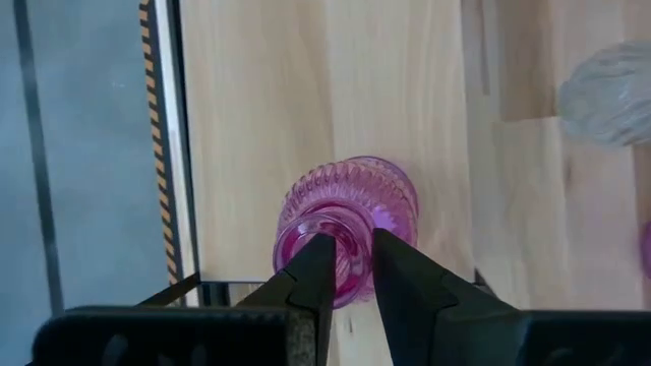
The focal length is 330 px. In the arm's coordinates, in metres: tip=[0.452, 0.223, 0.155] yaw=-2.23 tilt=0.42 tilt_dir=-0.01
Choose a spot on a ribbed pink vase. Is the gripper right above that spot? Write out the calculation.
Ribbed pink vase: at (351, 197)
Going straight down, the gripper lands at: (358, 243)
Error right in the image: about -0.005 m
Error up in the image: about 0.014 m
Image right, in the arm's axes = (cos(yaw), sin(yaw)) = (cos(-2.23), sin(-2.23)) = (-0.612, -0.790)
Image up, in the arm's axes = (-sin(yaw), cos(yaw)) = (0.790, -0.612)
Move = error right * image right + error up * image up = -0.005 * (-0.612, -0.790) + 0.014 * (0.790, -0.612) = (0.014, -0.005) m
Target = tip + move = (0.452, 0.223) + (0.014, -0.005) = (0.466, 0.218) m
Distance to move = sqrt(0.014^2 + (-0.005)^2) = 0.015 m
Lined up (within 0.02 m)? 0.015 < 0.02, so yes
